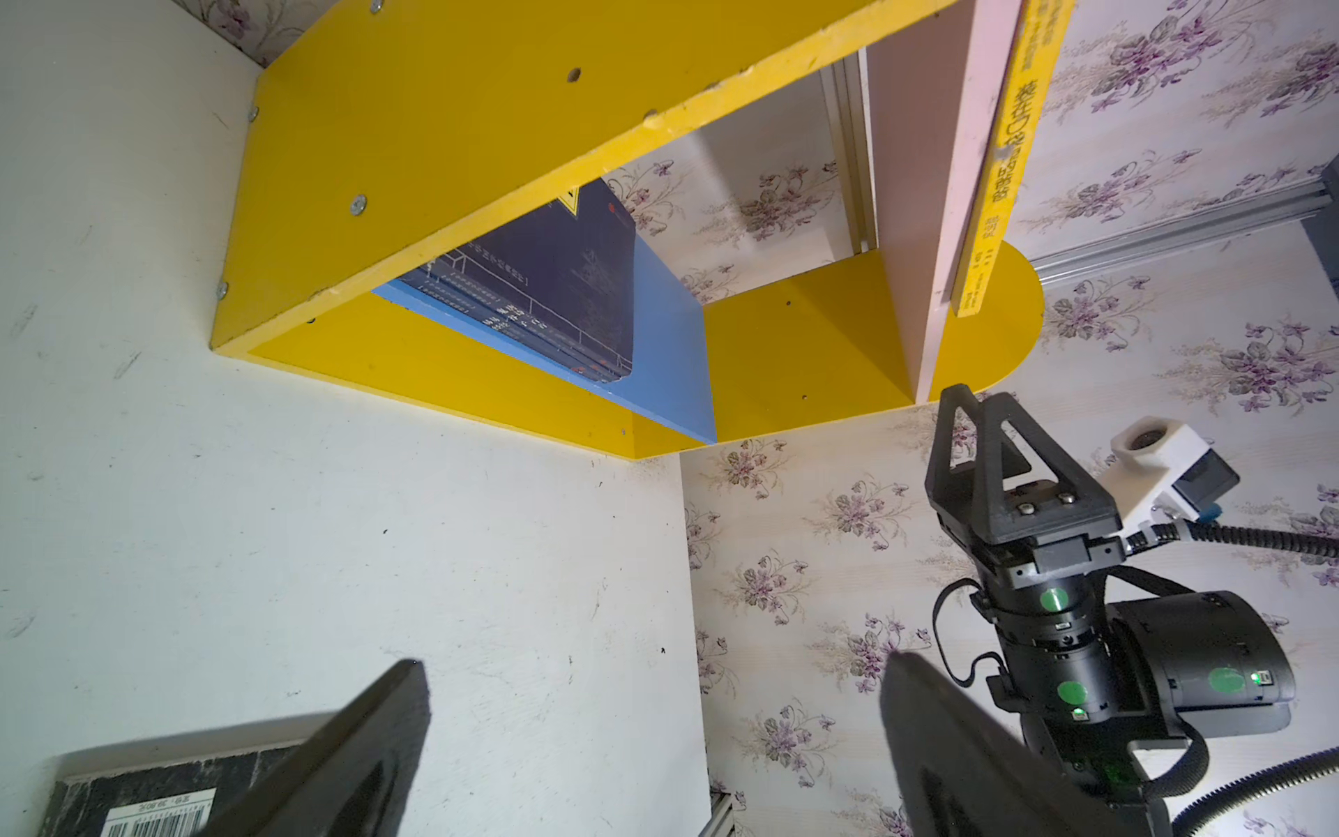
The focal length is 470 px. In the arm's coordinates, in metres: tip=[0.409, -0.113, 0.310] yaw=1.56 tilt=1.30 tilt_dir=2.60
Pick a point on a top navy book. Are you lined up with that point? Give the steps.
Top navy book: pixel (555, 259)
Spot straight below the gripper: (89, 696)
Error right in the picture ≈ 0.070 m
Error up in the picture ≈ 0.231 m
Picture right, in the arm's axes = (cos(yaw), sin(yaw)) = (cos(1.56), sin(1.56)) = (0.011, 1.000)
Picture up, in the arm's axes = (-sin(yaw), cos(yaw)) = (-1.000, 0.011)
Move = error right × picture right + error up × picture up = 0.070 × (0.011, 1.000) + 0.231 × (-1.000, 0.011) = (-0.230, 0.073) m
Target = tip + move = (0.409, -0.113) + (-0.230, 0.073) = (0.179, -0.040) m
Length of the move = √((-0.230)² + 0.073²) = 0.241 m
Lined up (within 0.02 m)? 0.241 ≥ 0.02, so no
